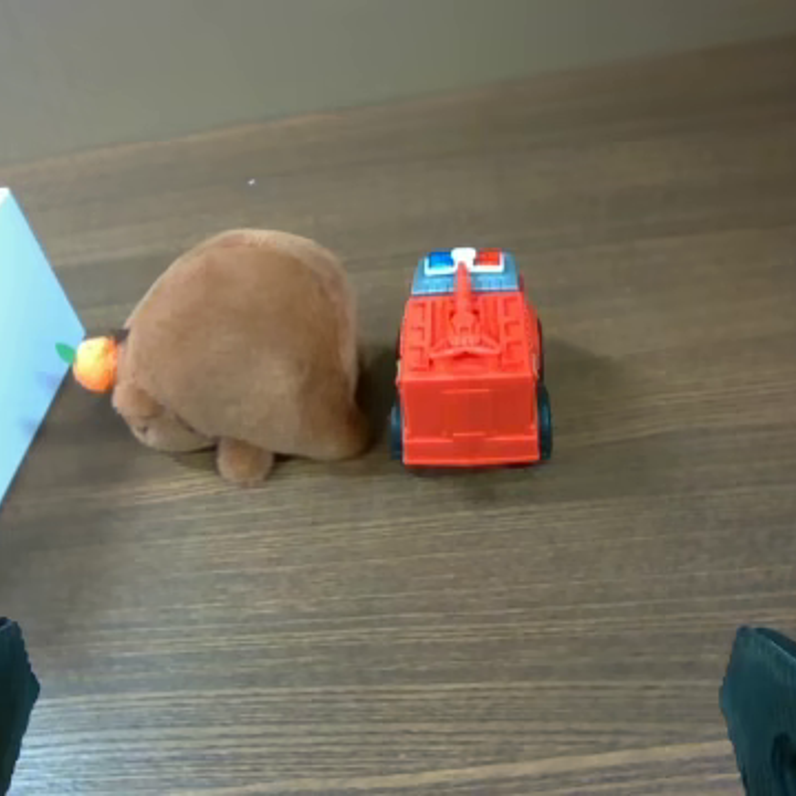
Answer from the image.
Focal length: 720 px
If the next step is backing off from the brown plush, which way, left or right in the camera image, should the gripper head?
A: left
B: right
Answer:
B: right
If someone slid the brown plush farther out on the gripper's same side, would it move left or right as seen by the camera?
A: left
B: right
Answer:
A: left
